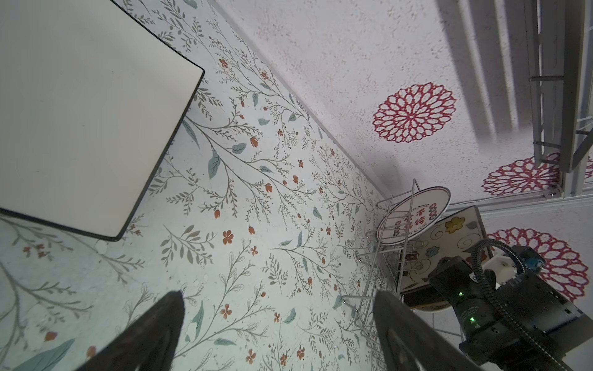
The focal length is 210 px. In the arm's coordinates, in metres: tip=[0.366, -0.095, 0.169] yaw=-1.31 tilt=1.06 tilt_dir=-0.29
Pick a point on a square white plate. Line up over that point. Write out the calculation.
Square white plate: pixel (80, 112)
Where the gripper would land: (161, 287)
Error right in the image ≈ -0.097 m
Error up in the image ≈ 0.145 m
Image right, in the arm's axes = (cos(yaw), sin(yaw)) = (cos(-1.31), sin(-1.31)) = (0.258, -0.966)
Image up, in the arm's axes = (-sin(yaw), cos(yaw)) = (0.966, 0.258)
Move = error right × image right + error up × image up = -0.097 × (0.258, -0.966) + 0.145 × (0.966, 0.258) = (0.115, 0.131) m
New position = tip + move = (0.366, -0.095) + (0.115, 0.131) = (0.481, 0.036) m
Distance to move = √(0.115² + 0.131²) = 0.174 m
Already lined up (within 0.02 m)? 0.174 ≥ 0.02, so no
